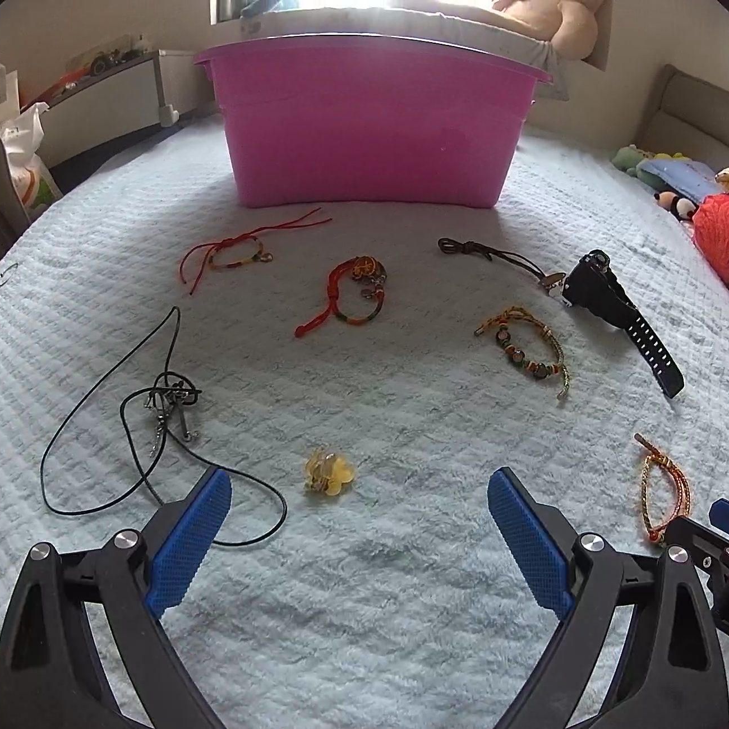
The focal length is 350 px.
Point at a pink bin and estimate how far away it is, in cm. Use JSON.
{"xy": [372, 133], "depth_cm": 27.1}
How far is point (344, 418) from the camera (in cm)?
17.2
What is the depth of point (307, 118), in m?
0.251
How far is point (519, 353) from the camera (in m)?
0.201
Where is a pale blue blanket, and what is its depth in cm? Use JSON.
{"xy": [389, 606], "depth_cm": 11.6}
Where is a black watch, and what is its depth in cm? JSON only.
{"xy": [619, 313], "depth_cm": 21.2}
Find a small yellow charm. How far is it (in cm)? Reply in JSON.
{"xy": [328, 471], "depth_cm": 14.9}
